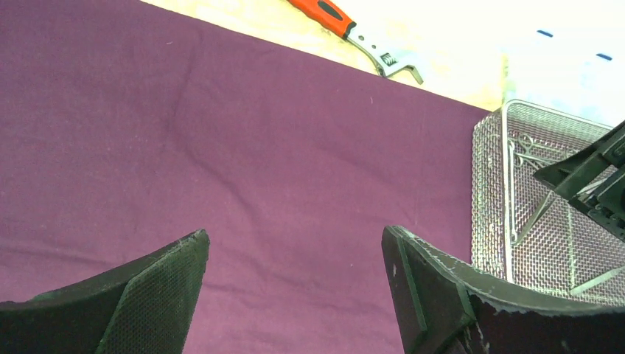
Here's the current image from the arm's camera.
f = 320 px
measured depth of the dark-purple cloth near (185, 128) - 13.9 in
approach-axis distance from the gripper tips to the red-handled wrench near (391, 59) - 13.0 in
the red-handled wrench near (391, 59) side relative to gripper (left/right) - Right
L/R offset from the gripper to the dark-purple cloth near (185, 128) - Left by 5.5 in
